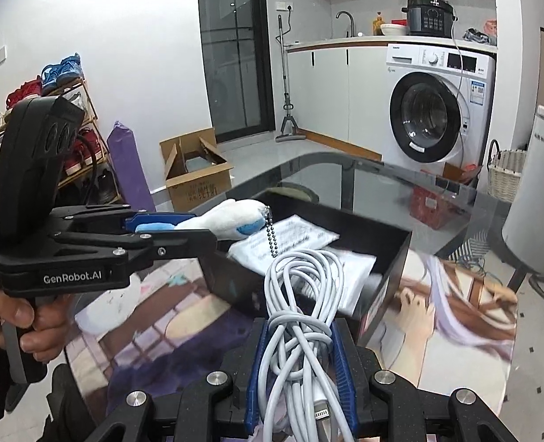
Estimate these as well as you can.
depth at the surface at (365,247): 0.264 meters
depth at the surface at (93,197): 1.201 meters
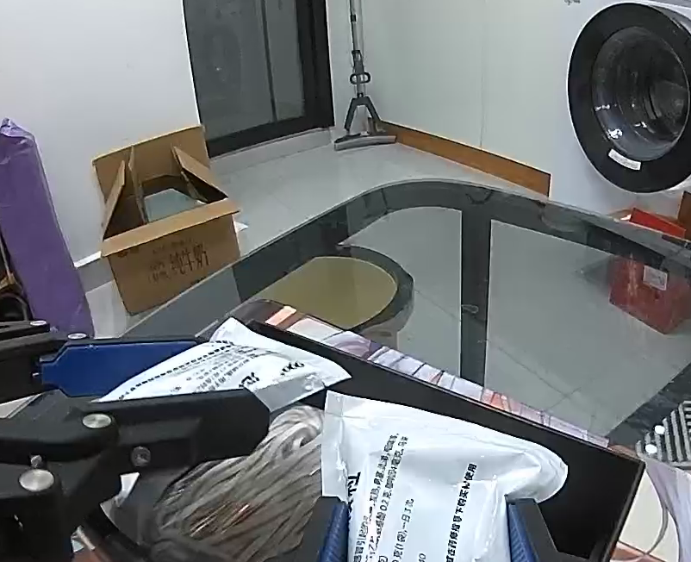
depth at the surface at (233,179): 2.172 meters
depth at the surface at (405,53): 2.043 meters
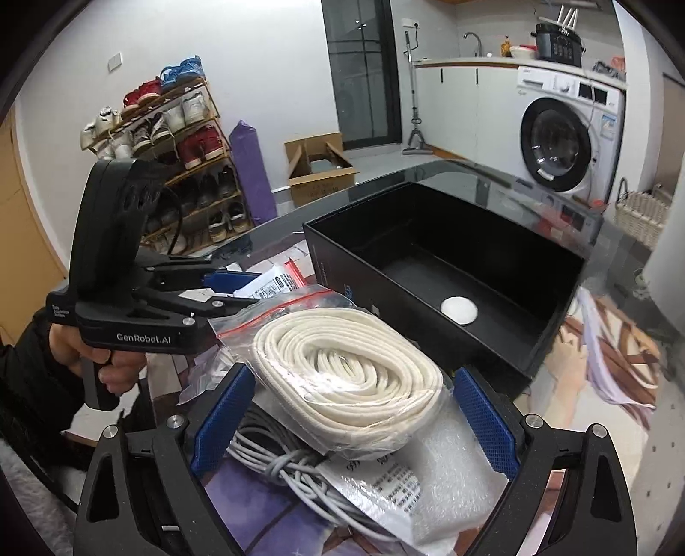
depth at the surface at (145,324): 0.101 meters
depth at the surface at (274,192): 1.431 meters
